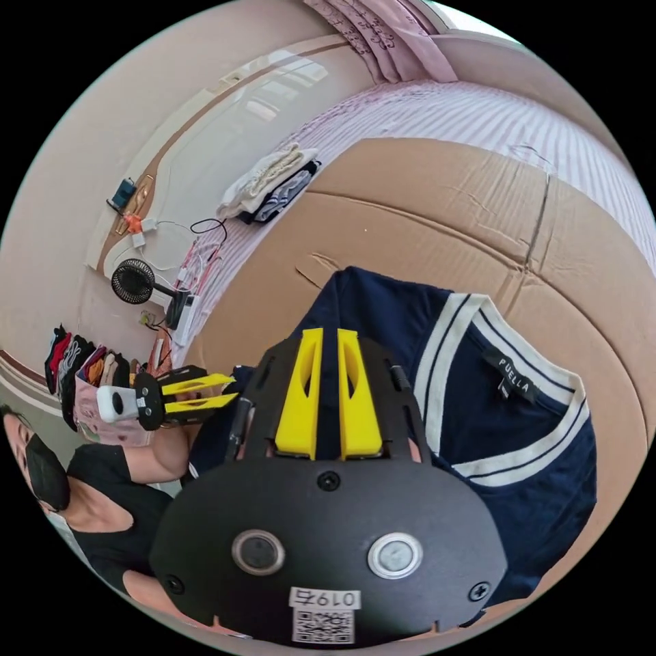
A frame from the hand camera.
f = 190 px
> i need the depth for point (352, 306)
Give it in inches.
18 inches
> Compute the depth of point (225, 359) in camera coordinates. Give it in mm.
692 millimeters
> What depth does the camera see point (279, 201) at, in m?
0.85 meters
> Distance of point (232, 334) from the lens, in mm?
711 millimeters
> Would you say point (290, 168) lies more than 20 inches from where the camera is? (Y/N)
Y
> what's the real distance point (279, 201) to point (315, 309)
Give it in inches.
30 inches
